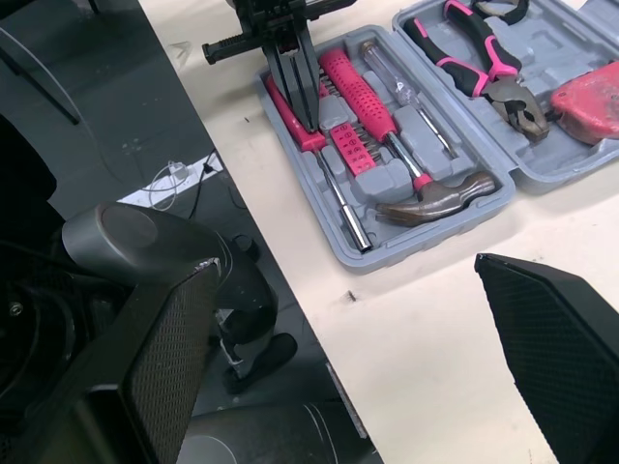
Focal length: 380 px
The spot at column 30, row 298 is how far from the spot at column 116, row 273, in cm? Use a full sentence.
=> Measured point to point, the spot at column 116, row 273 and the spot at column 30, row 298 are 9.5 cm apart.
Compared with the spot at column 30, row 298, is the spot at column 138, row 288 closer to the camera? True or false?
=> true
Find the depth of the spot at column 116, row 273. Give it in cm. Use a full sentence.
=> The z-distance from the camera to the spot at column 116, row 273 is 35.3 cm.
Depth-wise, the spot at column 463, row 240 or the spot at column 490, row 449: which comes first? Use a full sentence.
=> Of the spot at column 463, row 240 and the spot at column 490, row 449, the shallower in depth is the spot at column 490, row 449.
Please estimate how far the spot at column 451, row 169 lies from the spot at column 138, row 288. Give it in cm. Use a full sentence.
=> Measured in 3D, the distance from the spot at column 451, row 169 to the spot at column 138, row 288 is 22.1 cm.
